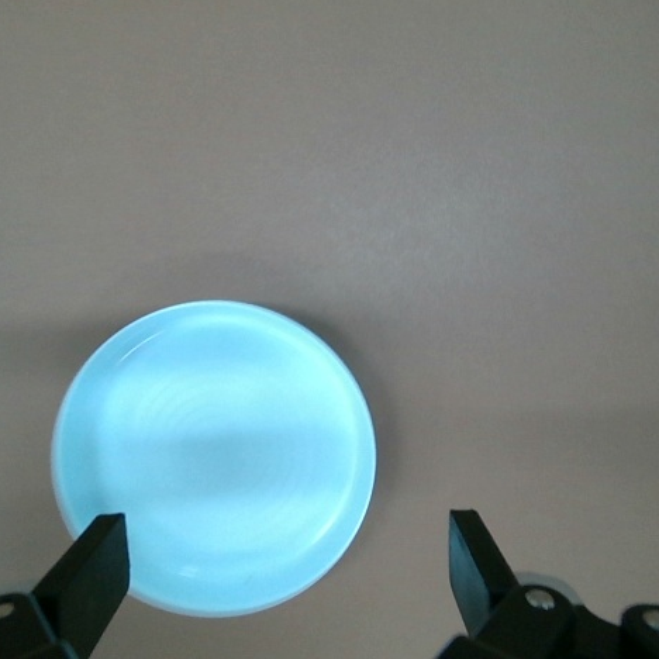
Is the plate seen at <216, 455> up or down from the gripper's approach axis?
Down
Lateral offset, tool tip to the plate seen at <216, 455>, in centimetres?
Left: 5.3cm
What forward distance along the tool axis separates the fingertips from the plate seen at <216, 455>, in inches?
Approx. 6.4in
